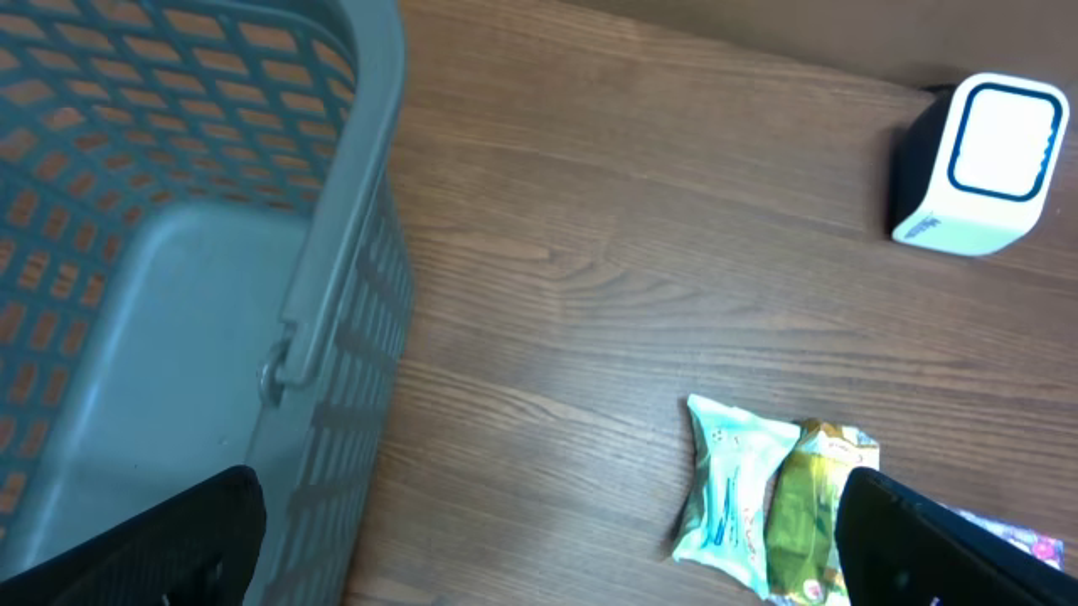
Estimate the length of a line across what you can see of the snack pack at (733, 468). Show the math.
True size ≈ 11.7 cm
Edges: (713, 566), (745, 411)
Size in pixels = √((745 - 713)² + (566 - 411)²) = 158 px
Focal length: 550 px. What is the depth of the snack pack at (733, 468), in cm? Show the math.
Depth = focal length × true size / size in pixels = 550 × 11.7 / 158 = 40.7 cm
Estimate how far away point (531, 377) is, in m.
0.45
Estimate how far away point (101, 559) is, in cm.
6.4
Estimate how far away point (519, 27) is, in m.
0.53
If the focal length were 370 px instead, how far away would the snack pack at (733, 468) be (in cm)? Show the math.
Depth = focal length × true size / size in pixels = 370 × 11.7 / 158 = 27.4 cm
